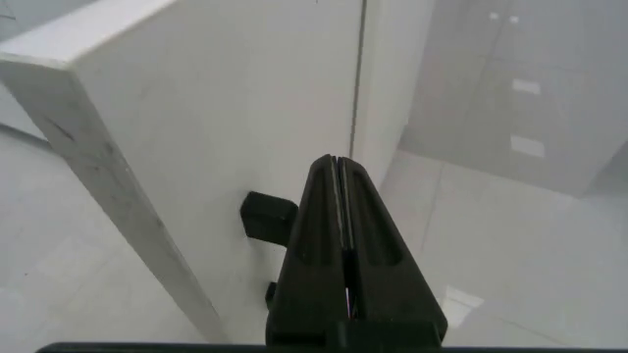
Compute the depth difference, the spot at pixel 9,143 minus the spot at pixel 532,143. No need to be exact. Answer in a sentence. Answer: I'd say 0.40 metres.
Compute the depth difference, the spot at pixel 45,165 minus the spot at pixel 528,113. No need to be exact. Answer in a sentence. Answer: I'd say 0.34 metres.
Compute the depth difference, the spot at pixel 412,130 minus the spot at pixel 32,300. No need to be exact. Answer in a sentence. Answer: I'd say 0.26 metres.
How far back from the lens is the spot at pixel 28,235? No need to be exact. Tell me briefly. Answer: 0.96 metres, roughly.
